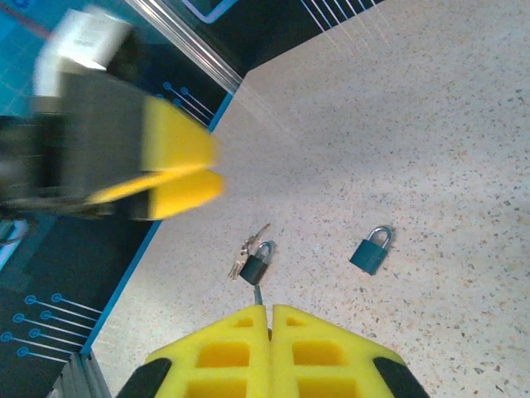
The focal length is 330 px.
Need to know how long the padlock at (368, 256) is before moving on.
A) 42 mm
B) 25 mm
A

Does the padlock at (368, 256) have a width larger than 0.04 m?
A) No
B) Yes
A

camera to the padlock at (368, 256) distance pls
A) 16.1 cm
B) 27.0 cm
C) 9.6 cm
B

